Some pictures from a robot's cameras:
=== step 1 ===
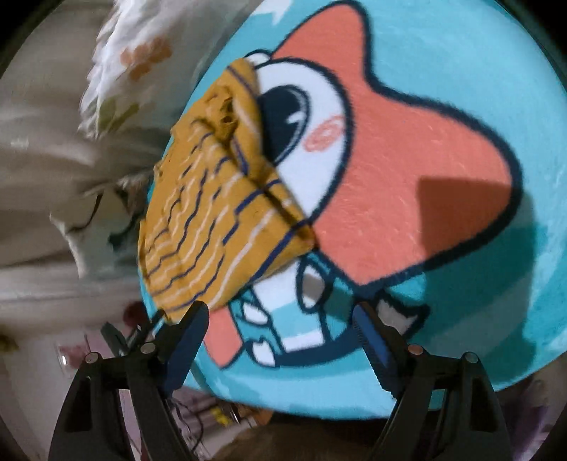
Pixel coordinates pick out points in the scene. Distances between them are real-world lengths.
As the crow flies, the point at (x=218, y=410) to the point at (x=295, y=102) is 228.2 cm.
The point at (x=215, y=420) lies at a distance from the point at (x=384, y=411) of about 220.3 cm.
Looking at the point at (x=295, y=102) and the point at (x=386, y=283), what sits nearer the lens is the point at (x=386, y=283).
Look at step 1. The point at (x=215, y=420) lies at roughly 151.0 cm from the camera.
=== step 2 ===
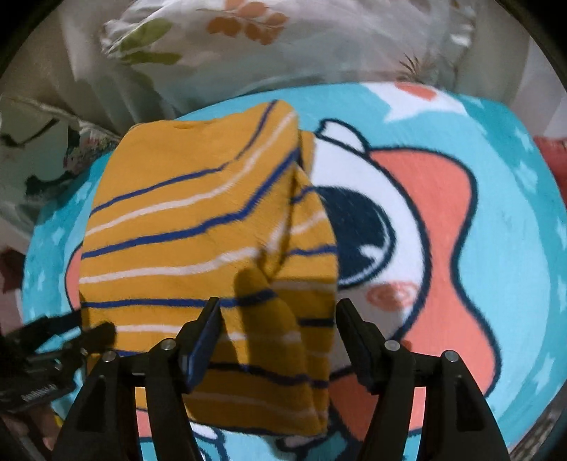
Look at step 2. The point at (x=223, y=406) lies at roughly 9.4 cm from the camera.
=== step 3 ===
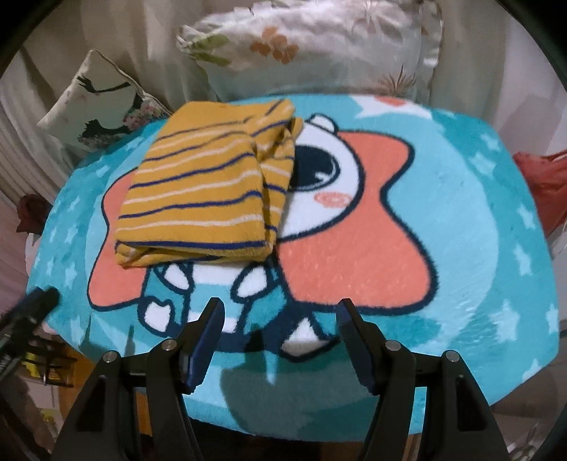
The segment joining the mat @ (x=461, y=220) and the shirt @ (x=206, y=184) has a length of 28.7 cm.
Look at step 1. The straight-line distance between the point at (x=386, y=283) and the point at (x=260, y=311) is 13.5 cm.
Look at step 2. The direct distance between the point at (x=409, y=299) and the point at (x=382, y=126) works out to 17.2 cm.
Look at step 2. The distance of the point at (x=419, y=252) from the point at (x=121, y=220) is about 22.8 cm.
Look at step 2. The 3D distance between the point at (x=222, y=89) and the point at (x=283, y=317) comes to 29.0 cm.
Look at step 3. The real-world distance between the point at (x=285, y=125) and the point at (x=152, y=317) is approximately 27.5 cm.
